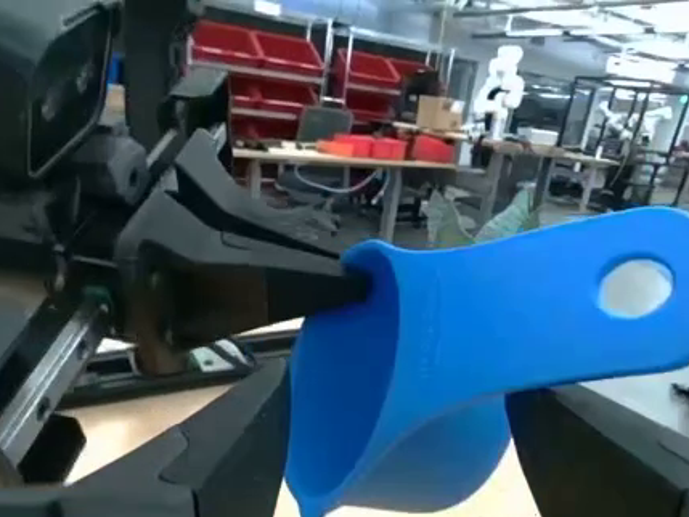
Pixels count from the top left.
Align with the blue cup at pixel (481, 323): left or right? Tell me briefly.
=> It's right for the blue cup at pixel (481, 323).
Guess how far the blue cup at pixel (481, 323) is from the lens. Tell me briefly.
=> That's 101 millimeters.
